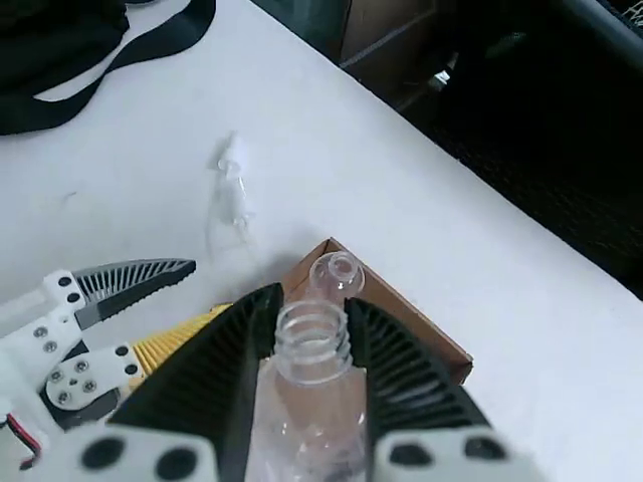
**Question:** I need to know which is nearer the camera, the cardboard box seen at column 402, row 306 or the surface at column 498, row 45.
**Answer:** cardboard box seen at column 402, row 306

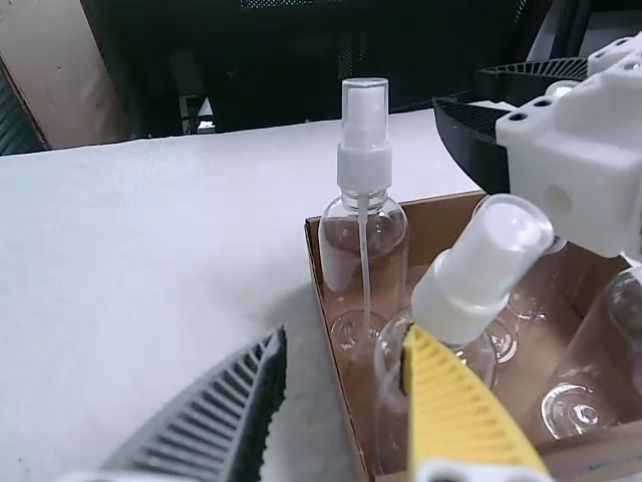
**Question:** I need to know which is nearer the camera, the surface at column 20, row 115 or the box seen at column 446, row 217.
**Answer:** box seen at column 446, row 217

